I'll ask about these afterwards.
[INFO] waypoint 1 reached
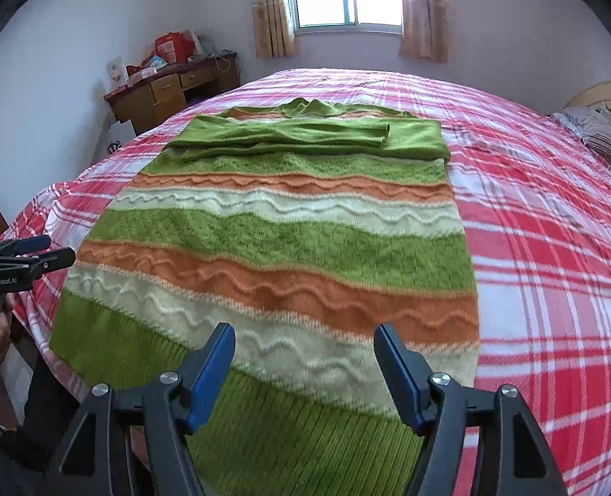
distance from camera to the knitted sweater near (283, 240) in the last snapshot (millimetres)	196
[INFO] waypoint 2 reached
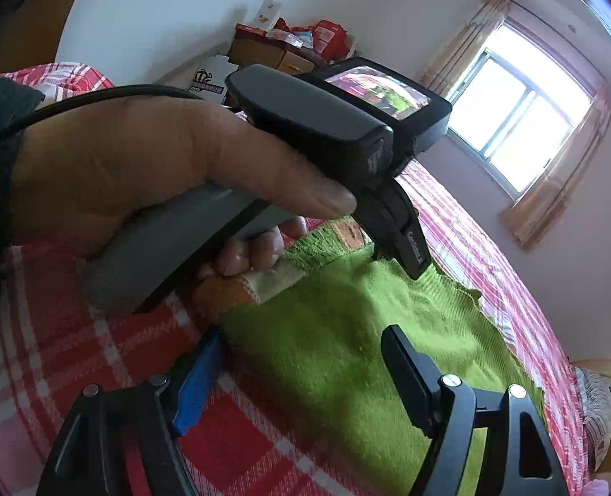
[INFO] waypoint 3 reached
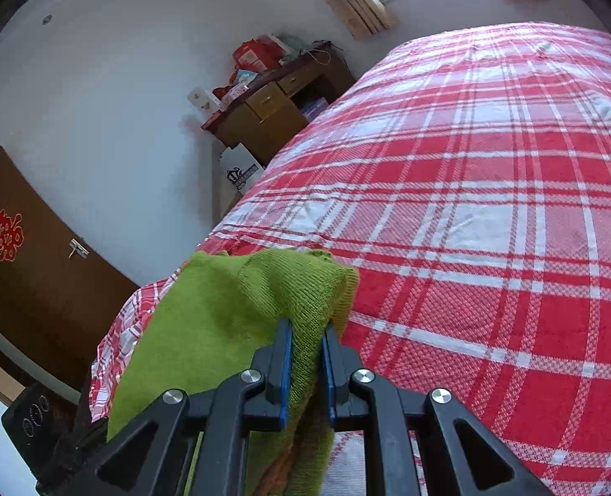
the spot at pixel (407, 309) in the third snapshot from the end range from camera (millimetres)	146
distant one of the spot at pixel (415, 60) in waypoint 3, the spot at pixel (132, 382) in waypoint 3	spot at pixel (415, 60) in waypoint 3
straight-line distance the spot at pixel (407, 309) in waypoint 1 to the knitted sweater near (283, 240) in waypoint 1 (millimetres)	104
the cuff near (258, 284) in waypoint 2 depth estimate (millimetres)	117
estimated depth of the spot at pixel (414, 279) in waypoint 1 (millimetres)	159
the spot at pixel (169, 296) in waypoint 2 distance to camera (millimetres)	107
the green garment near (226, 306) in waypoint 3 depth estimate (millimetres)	170
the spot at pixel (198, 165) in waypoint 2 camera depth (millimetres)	74
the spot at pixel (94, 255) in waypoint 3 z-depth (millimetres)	1184
